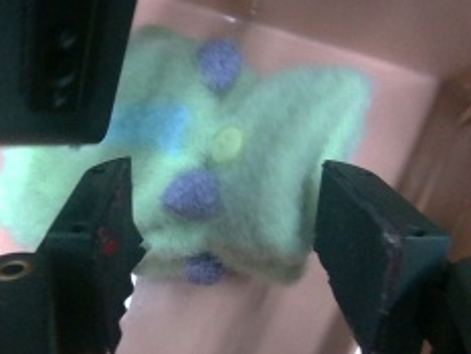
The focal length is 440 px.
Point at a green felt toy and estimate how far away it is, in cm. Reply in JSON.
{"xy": [229, 134], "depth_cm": 12.7}
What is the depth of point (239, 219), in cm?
12.1
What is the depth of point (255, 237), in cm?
10.3
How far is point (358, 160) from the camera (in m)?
0.158
